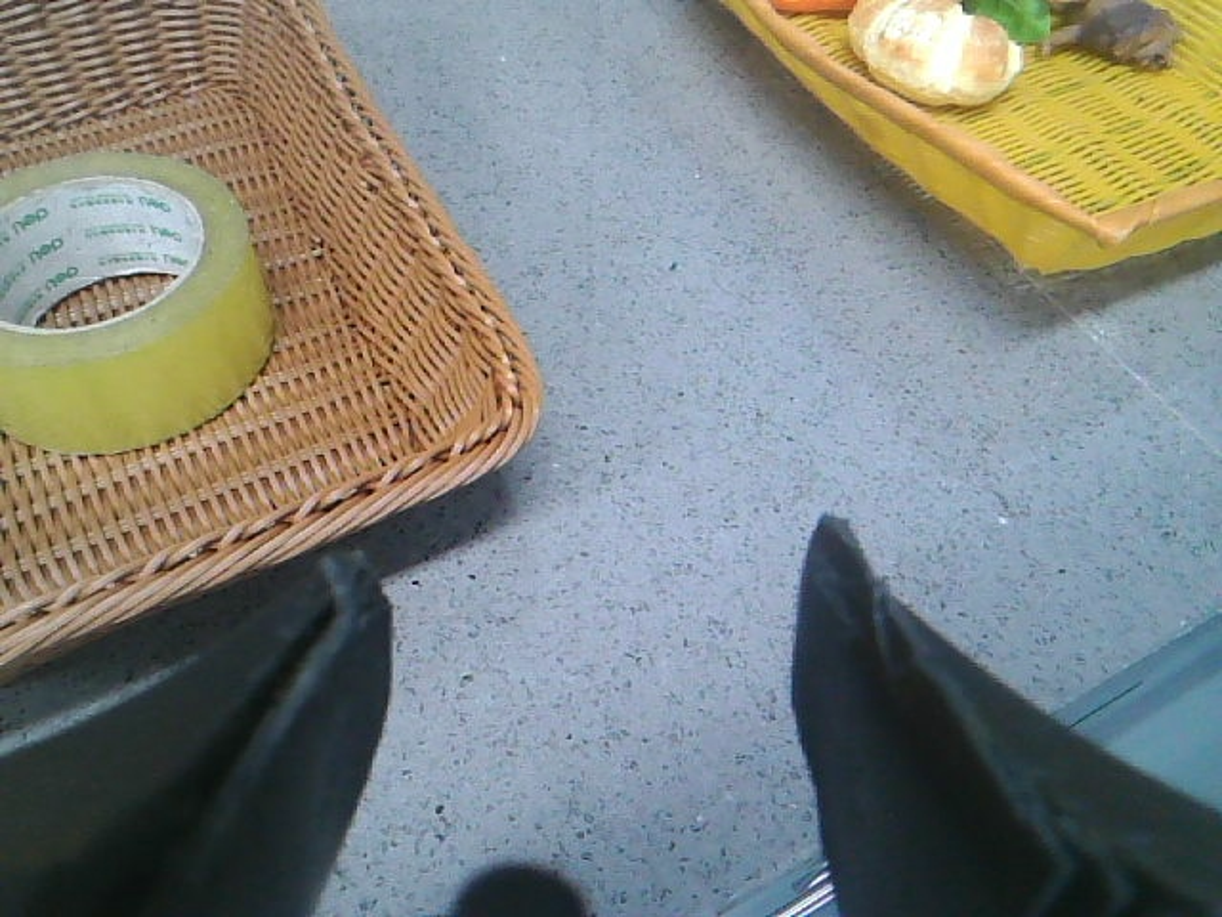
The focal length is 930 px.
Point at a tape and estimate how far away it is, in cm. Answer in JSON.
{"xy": [121, 383], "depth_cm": 31.7}
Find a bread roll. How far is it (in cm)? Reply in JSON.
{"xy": [940, 56], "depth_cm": 48.7}
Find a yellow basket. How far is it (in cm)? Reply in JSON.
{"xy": [1089, 170], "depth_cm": 48.6}
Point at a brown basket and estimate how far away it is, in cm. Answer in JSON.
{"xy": [396, 392], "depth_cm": 36.7}
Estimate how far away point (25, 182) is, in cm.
35.6
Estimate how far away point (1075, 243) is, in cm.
38.6
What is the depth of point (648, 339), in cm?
41.5
